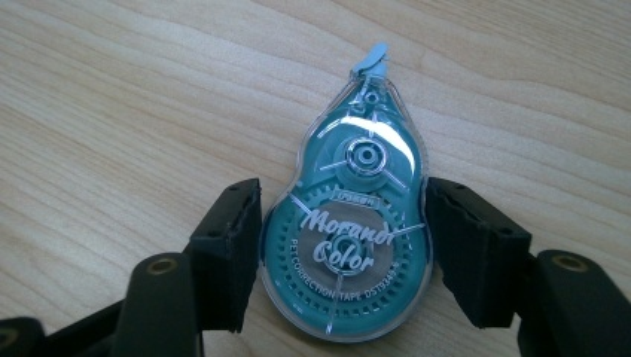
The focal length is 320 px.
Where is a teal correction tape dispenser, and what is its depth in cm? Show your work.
Location: (347, 250)
Endpoints: (279, 198), (423, 189)
Apparent size = sqrt((423 - 279)^2 + (198 - 189)^2) = 144 px
Physical size ≈ 3.9 cm
Distance from the camera = focal length * physical size / apparent size = 320 * 3.9 / 144 = 8.7 cm
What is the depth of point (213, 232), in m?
0.067
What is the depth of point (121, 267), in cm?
10.7
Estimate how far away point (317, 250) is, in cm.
8.3
